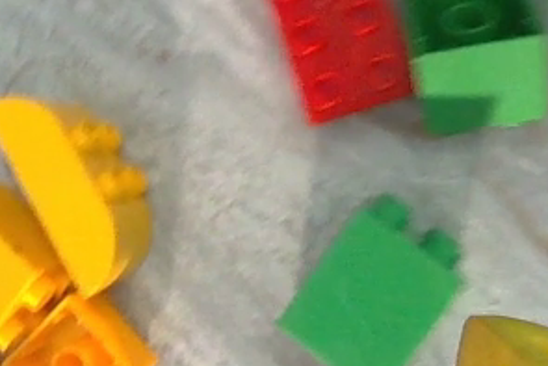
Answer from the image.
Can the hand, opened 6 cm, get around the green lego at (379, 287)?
yep
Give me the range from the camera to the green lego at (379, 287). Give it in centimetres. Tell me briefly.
18.1 cm from the camera.
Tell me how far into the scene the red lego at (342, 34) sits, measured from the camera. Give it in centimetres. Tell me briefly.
It's roughly 20.0 cm from the lens.
